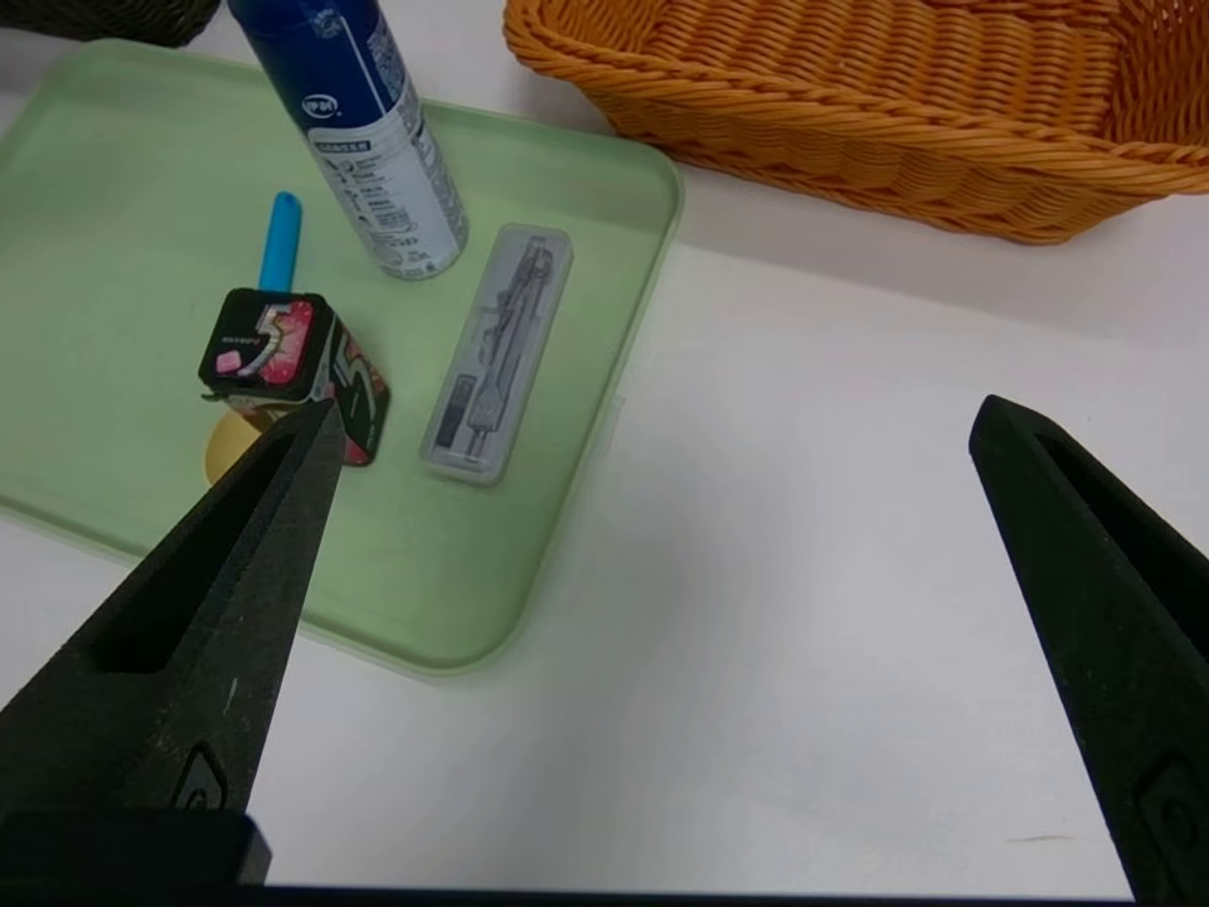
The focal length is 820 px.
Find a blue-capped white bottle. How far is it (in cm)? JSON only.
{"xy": [323, 39], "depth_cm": 26.7}
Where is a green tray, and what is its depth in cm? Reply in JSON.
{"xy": [9, 382], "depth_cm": 40.1}
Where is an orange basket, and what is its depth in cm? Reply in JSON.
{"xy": [1123, 71], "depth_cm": 37.6}
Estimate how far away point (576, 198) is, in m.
0.40
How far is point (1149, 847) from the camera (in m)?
0.08
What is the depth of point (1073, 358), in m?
0.34
